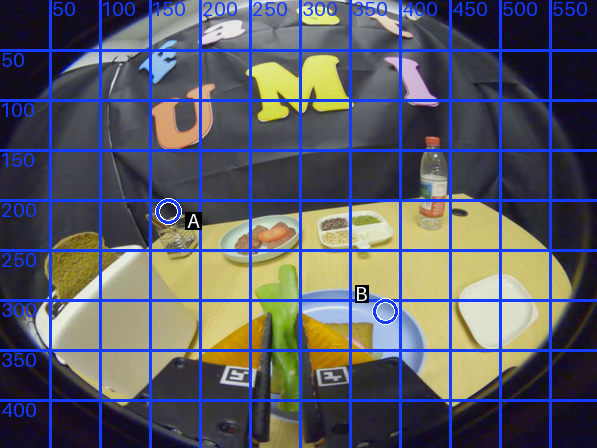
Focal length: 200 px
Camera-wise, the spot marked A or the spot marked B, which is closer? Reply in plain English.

The spot marked B is the nearer one.

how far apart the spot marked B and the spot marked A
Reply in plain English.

It's about 92.9 centimetres.

